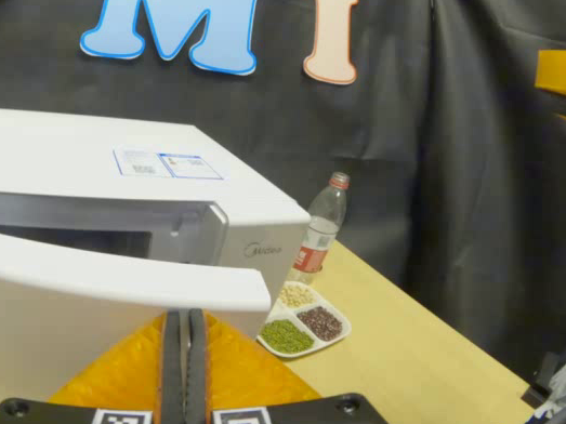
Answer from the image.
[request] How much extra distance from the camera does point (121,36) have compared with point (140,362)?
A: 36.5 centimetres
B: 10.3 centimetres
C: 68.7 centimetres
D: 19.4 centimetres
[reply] A
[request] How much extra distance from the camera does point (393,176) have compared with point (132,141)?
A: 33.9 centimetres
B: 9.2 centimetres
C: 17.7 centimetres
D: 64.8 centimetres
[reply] D
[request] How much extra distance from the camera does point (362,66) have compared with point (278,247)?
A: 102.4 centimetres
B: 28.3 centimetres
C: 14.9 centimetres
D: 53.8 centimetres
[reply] D
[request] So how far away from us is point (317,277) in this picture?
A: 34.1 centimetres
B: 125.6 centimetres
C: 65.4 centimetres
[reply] C
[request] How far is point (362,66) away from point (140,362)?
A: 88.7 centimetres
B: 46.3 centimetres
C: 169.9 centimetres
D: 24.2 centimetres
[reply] A
